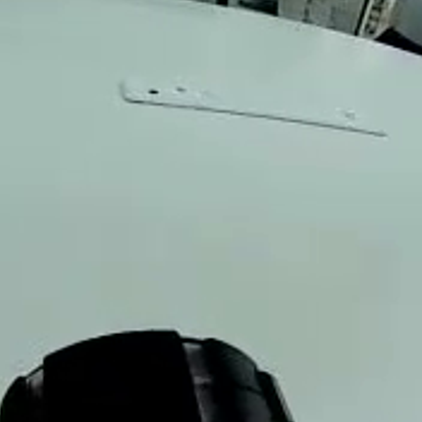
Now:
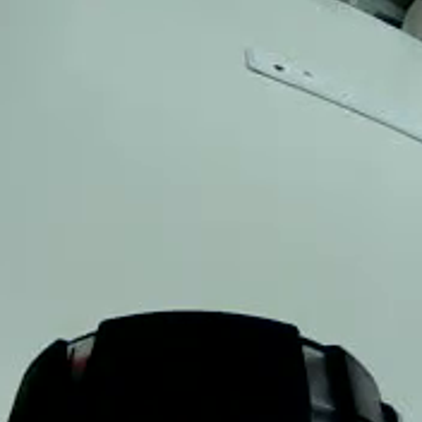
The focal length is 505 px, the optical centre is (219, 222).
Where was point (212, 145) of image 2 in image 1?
[107, 183]
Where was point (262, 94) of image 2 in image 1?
[143, 120]
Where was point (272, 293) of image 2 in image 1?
[184, 299]
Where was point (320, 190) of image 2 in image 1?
[211, 196]
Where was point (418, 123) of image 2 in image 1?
[297, 105]
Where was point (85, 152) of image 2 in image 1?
out of view
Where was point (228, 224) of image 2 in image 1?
[135, 249]
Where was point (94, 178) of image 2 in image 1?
[13, 242]
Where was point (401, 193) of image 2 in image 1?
[289, 176]
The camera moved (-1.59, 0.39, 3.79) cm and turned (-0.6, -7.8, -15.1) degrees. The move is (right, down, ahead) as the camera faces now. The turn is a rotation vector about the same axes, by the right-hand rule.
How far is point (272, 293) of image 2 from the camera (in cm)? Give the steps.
In image 1: (184, 299)
Lens distortion: small
Without the rotation = (184, 299) rotated by (0.6, 7.8, 15.1) degrees = (234, 291)
Parallax in x = 234 - 272 = -38 px
Pixels from centre = 234 - 219 = 15 px
Depth = (focal length * move right - pixels from centre * move ahead) / parallax = (505 * (-1.59) - 15 * 3.79) / (-38) = (-802.95 - 56.85) / (-38) = -859.8 / (-38) = 22.6 cm
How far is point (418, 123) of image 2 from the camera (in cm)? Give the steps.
In image 1: (297, 105)
Lens distortion: too large to triangulate
Depth ~ 50.1 cm
